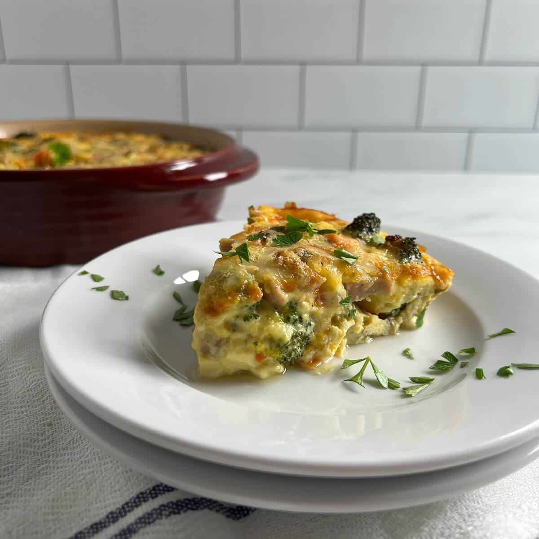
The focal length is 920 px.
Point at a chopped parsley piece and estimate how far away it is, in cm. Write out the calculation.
Pixel: (237, 251)
Opposite edges: (214, 252), (248, 251)
Size in pixels = √((248 − 214)² + (252 − 251)²) = 34 px
Actual size ≈ 1.3 cm
Distance = focal length × actual size ÷ size in pixels = 920 × 1.3 ÷ 34 = 35.2 cm
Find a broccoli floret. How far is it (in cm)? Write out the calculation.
Pixel: (297, 336)
Opposite edges: (290, 366), (295, 304)
Size in pixels = √((295 − 290)² + (366 − 304)²) = 62 px
Actual size ≈ 2.4 cm
Distance = focal length × actual size ÷ size in pixels = 920 × 2.4 ÷ 62 = 35.6 cm
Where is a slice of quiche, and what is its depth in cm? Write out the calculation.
Pixel: (309, 291)
Opposite edges: (194, 321), (434, 258)
Size in pixels = √((434 − 194)² + (321 − 258)²) = 248 px
Actual size ≈ 9.6 cm
Distance = focal length × actual size ÷ size in pixels = 920 × 9.6 ÷ 248 = 35.6 cm
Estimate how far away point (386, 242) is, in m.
0.39
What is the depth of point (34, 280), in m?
0.45
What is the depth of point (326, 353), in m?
0.36
